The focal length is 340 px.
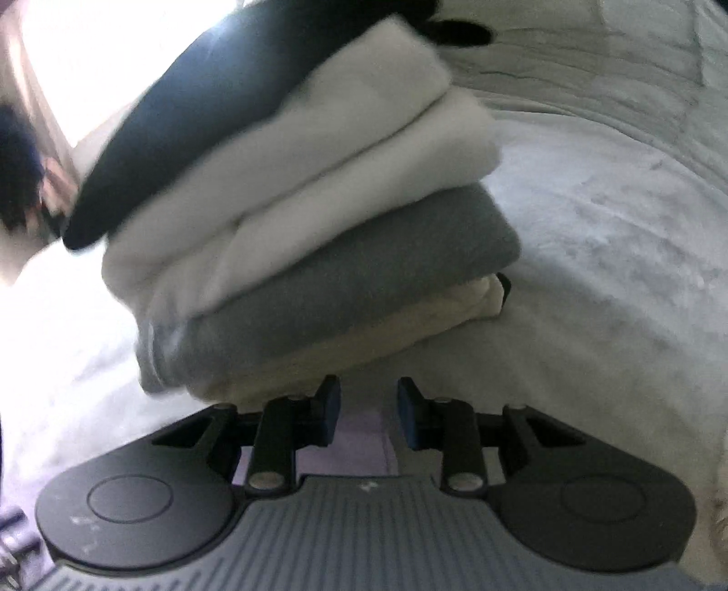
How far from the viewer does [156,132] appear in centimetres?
9.4

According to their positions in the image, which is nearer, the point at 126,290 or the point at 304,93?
the point at 304,93

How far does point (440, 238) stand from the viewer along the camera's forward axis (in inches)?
4.97

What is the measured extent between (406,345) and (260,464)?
13.1cm

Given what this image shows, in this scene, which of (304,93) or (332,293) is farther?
(332,293)

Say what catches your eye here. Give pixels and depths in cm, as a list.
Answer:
- lilac fabric (359, 436): 16.3 cm

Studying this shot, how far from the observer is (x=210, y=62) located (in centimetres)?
8.2

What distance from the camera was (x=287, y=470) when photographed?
2.39 inches

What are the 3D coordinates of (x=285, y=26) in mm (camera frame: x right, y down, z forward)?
(-26, -87, 78)

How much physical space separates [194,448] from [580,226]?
0.251 meters

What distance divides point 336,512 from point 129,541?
0.119 ft

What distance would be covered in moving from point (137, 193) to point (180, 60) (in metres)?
0.055

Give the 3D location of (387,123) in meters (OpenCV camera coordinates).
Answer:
(0.007, -0.059, 0.102)

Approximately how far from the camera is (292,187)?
0.113 meters

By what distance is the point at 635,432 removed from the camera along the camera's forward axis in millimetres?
112

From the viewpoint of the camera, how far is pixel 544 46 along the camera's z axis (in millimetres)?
317

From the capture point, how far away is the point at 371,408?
6.79 inches
